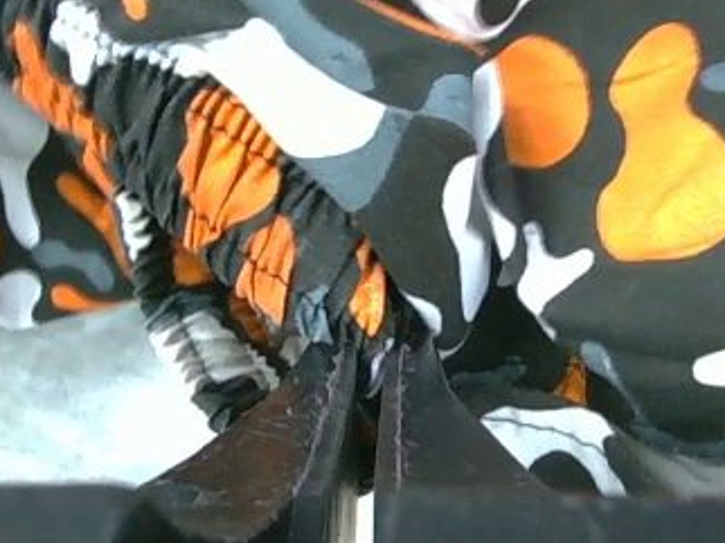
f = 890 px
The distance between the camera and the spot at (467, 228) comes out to 5.3 inches.
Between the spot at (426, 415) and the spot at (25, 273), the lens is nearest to the spot at (426, 415).
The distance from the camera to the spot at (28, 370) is 12.7 inches.
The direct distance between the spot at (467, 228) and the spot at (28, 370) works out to 9.2 inches.
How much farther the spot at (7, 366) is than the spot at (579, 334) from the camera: 6.9 inches.
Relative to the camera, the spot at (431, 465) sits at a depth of 3.3 inches.
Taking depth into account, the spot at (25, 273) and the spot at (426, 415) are 7.3 inches apart.
